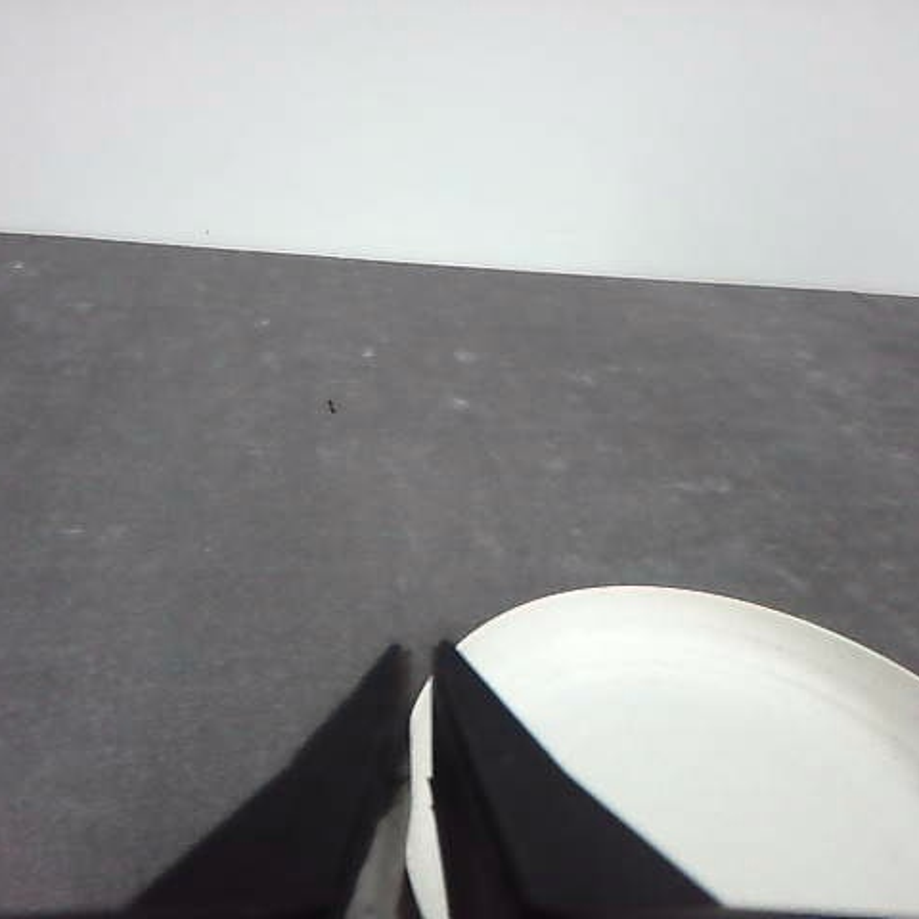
Quick one: fingertip distance to the white plate near [715, 768]? Tell me briefly. Answer: I estimate 20.6 centimetres.
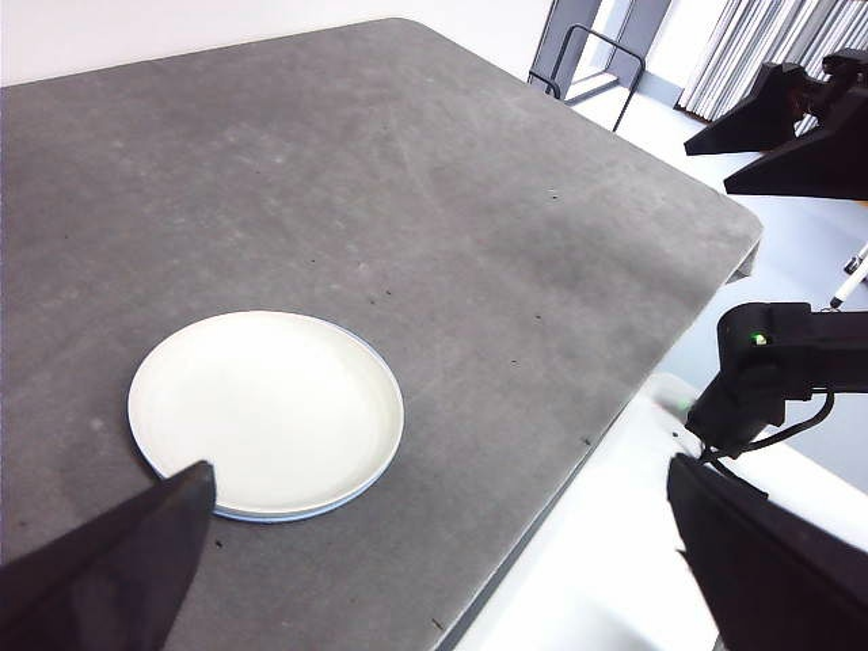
Quick one: fingertip distance to the thin blue crescent near [288, 517]? Tell me briefly. Answer: I estimate 35.6 centimetres.
